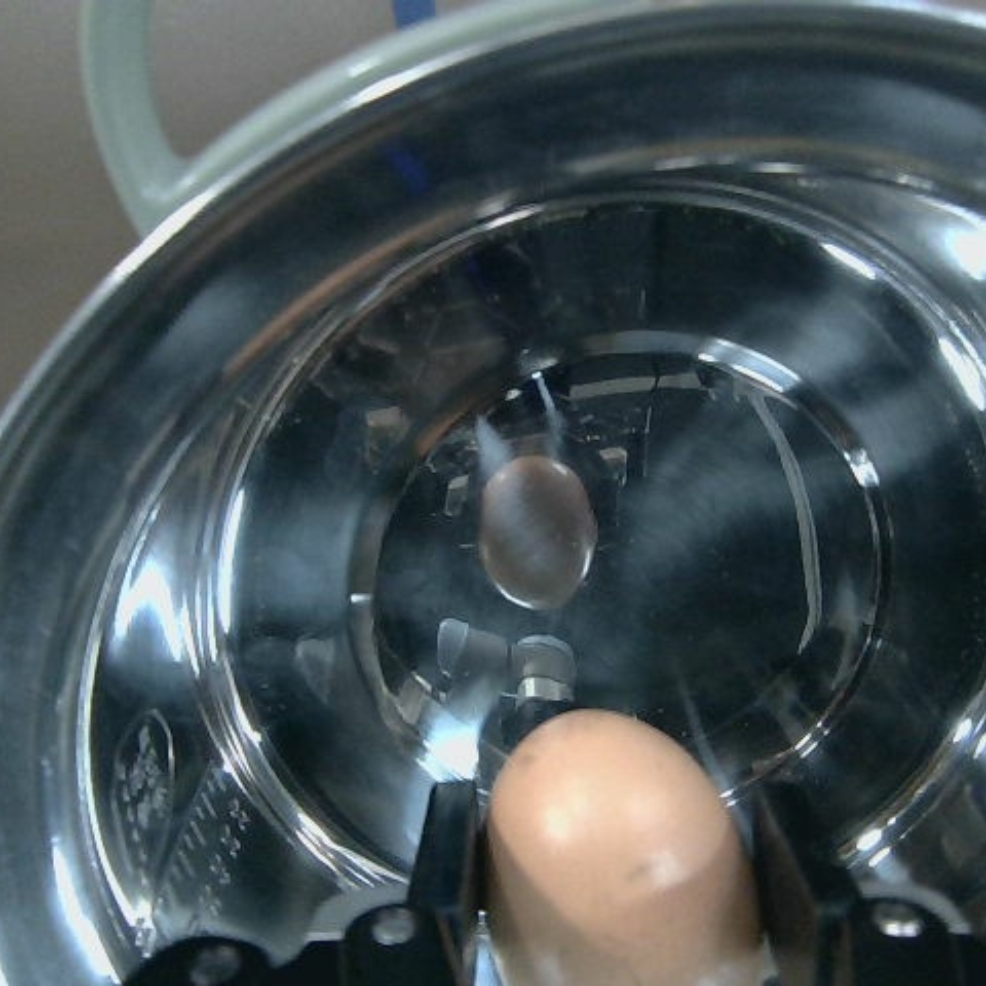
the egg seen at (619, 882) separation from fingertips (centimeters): 2.7
